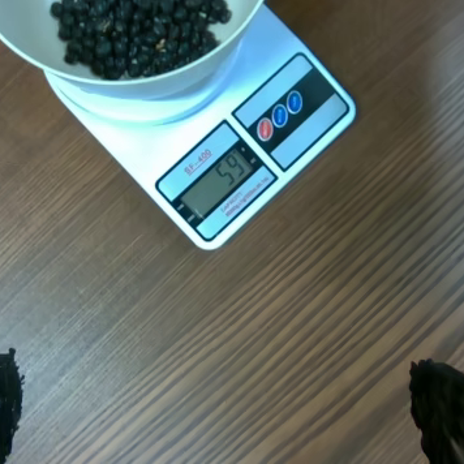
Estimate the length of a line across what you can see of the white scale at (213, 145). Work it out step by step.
Actual size ≈ 15.0 cm
Edge pixels: (126, 168), (283, 23)
Apparent size = √((283 − 126)² + (168 − 23)²) = 214 px
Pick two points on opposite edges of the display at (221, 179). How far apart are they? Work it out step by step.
Actual size ≈ 5.1 cm
Edge pixels: (190, 208), (244, 159)
Apparent size = √((244 − 190)² + (208 − 159)²) = 73 px
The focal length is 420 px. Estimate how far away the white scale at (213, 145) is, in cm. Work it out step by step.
Depth = focal length × actual size / apparent size = 420 × 15.0 / 214 = 29.4 cm
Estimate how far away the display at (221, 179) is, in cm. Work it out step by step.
Depth = focal length × actual size / apparent size = 420 × 5.1 / 73 = 29.3 cm
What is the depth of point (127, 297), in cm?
30.5
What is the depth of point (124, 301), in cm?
30.5
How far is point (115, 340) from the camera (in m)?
0.30
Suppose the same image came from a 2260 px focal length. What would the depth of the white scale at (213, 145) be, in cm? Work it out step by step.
Depth = focal length × actual size / apparent size = 2260 × 15.0 / 214 = 158.4 cm
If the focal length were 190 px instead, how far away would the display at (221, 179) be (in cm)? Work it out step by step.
Depth = focal length × actual size / apparent size = 190 × 5.1 / 73 = 13.3 cm
